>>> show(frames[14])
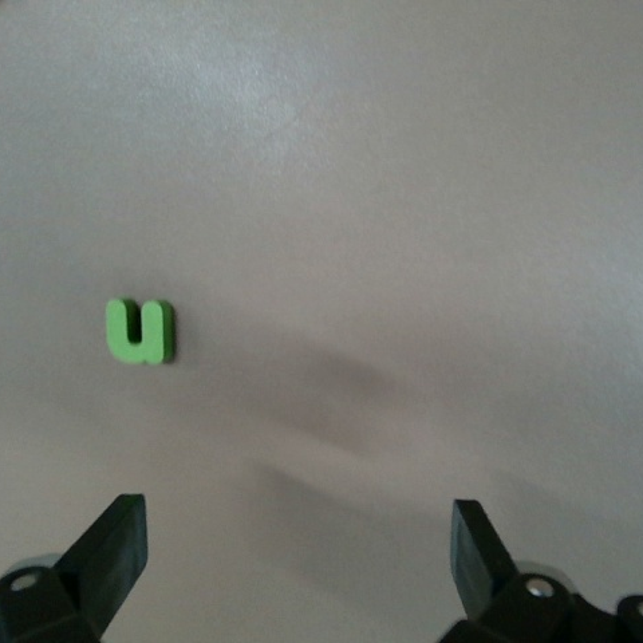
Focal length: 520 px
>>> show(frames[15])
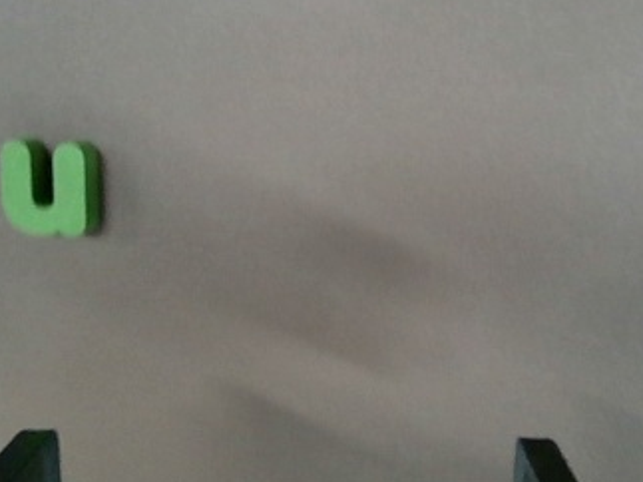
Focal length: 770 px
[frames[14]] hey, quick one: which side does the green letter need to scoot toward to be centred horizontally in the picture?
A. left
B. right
B
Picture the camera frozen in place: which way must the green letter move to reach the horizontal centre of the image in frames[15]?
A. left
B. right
B
